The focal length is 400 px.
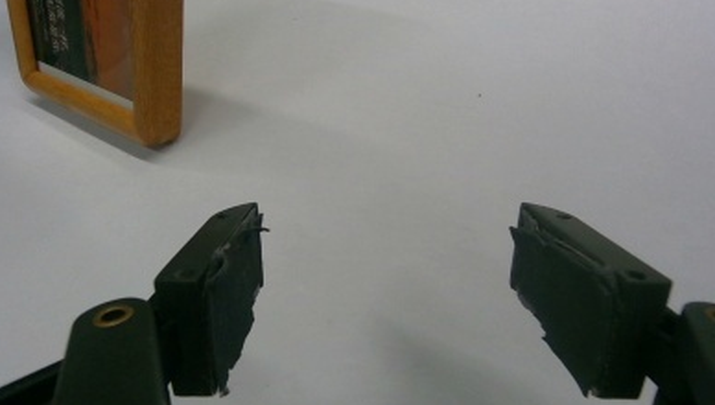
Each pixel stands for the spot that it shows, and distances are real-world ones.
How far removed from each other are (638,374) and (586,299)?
15 millimetres

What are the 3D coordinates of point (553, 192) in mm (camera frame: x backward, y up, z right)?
(-182, 5, 89)

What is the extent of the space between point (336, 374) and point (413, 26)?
24.9 cm

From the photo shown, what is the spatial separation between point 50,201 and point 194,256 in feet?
0.55

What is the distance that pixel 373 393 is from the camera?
5.04 inches

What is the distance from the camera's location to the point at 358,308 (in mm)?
148

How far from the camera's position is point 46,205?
190 mm

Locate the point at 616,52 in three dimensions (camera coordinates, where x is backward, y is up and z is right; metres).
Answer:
(-0.259, 0.097, 0.167)

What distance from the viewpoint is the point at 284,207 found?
0.595ft

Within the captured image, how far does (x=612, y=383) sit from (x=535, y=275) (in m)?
0.03

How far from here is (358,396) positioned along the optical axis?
0.13 metres

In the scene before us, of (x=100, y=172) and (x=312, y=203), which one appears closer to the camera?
(x=312, y=203)

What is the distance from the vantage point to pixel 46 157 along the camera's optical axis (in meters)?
0.21

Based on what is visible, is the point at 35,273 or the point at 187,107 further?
the point at 187,107

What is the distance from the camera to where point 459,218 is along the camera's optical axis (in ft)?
0.57

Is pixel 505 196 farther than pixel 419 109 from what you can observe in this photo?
No

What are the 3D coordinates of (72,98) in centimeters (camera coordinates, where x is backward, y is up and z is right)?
(-21.7, 5.7, -15.6)

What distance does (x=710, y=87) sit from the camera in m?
0.23

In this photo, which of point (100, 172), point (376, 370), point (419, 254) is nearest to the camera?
point (376, 370)

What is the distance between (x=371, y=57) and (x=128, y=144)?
15.6 cm

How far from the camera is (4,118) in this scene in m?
0.24

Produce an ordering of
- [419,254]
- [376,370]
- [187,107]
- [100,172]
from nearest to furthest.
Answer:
[376,370], [419,254], [100,172], [187,107]

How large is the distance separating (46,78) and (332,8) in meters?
0.20
